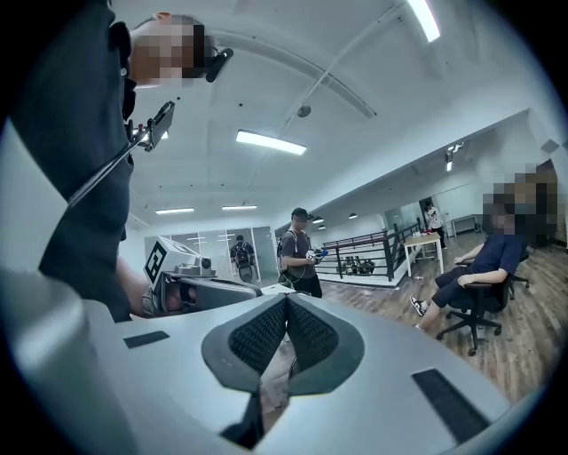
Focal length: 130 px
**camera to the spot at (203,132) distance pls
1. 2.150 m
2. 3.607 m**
1

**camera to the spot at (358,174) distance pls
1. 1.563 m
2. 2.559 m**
2

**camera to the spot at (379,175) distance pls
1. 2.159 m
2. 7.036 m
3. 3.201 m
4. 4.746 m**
1

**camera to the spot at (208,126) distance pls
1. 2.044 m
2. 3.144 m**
1

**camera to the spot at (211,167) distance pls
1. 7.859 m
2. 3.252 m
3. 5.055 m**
2

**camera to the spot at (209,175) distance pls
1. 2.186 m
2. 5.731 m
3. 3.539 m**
3

